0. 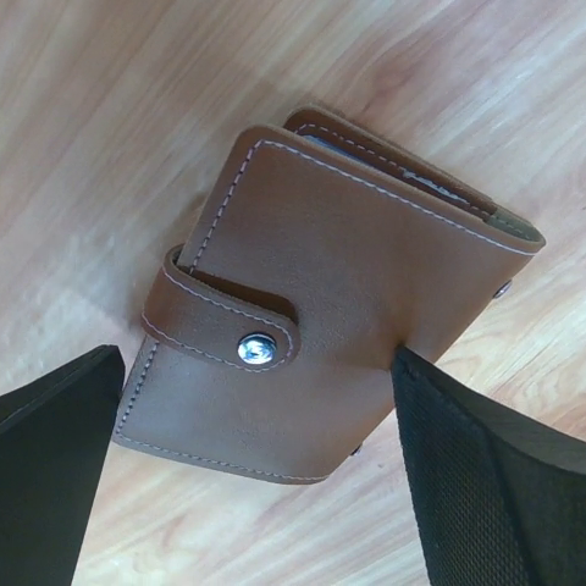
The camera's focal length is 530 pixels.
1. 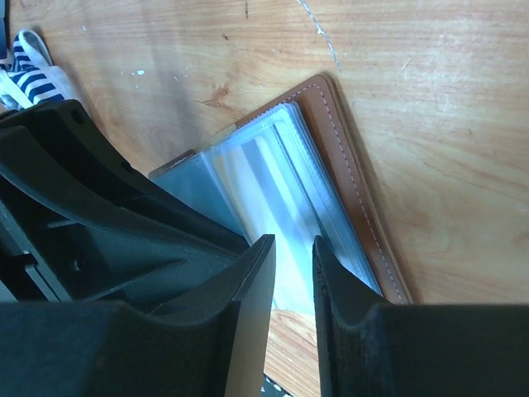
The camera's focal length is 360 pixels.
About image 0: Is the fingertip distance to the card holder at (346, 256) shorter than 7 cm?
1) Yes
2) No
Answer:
1
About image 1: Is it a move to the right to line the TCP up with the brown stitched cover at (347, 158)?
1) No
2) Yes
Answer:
2
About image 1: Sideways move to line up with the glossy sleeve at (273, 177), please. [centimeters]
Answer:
left by 0.8 cm
